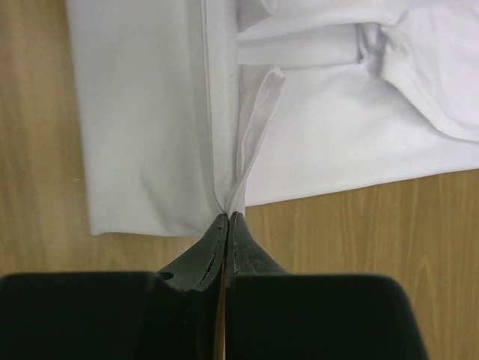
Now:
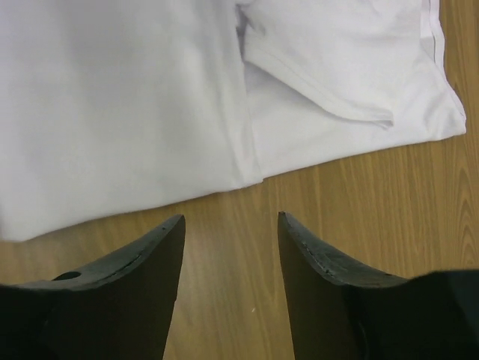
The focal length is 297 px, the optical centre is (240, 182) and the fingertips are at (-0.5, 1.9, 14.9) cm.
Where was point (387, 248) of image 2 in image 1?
[467, 264]
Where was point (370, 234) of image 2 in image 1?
[454, 247]
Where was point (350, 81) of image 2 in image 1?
[462, 102]
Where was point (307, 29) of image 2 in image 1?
[436, 52]
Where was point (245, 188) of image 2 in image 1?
[353, 190]
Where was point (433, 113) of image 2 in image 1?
out of view
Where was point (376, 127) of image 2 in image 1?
[476, 147]
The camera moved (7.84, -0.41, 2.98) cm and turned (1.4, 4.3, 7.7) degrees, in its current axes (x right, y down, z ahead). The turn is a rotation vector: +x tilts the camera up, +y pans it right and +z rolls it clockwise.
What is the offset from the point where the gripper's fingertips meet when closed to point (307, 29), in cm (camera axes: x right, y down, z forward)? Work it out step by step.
Match in image 1: (436, 52)
Lens distortion: small
Without the rotation = (436, 52) rotated by (-1.4, -4.3, -7.7) degrees = (386, 44)
Disparity in x = 386 − 307 = 79 px
Pixels from centre = 386 − 240 = 146 px
Depth = (focal length × move right − pixels from centre × move ahead) / disparity = (297 × 7.84 − 146 × 2.98) / 79 = (2328.48 − 435.08) / 79 = 1893.4 / 79 = 24.0 cm
Right of the camera = (x − centre x) × depth / focal length = (307 − 240) × 24.0 / 297 = 5.4 cm
Down from the camera = (y − centre y) × depth / focal length = (29 − 182) × 24.0 / 297 = -12.4 cm
From the fingertips = (right, down, depth) − fingertips = (5.4, -12.4, 24.0) − (-0.5, 1.9, 14.9) = (5.9, -14.3, 9.1) cm
Would closing now pinch that exact spot? no
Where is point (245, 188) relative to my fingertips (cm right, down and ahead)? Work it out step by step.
Match in image 1: (353, 190)
Lens distortion: small
Without the rotation = (353, 190) rotated by (-1.4, -4.3, -7.7) degrees = (329, 184)
Disparity in x = 329 − 245 = 84 px
Pixels from centre = 329 − 240 = 89 px
Depth = (focal length × move right − pixels from centre × move ahead) / disparity = (297 × 7.84 − 89 × 2.98) / 84 = (2328.48 − 265.22) / 84 = 2063.26 / 84 = 24.6 cm
Right of the camera = (x − centre x) × depth / focal length = (245 − 240) × 24.6 / 297 = 0.4 cm
Down from the camera = (y − centre y) × depth / focal length = (188 − 182) × 24.6 / 297 = 0.5 cm
From the fingertips = (right, down, depth) − fingertips = (0.4, 0.5, 24.6) − (-0.5, 1.9, 14.9) = (0.9, -1.4, 9.7) cm
Would closing now pinch that exact spot? no
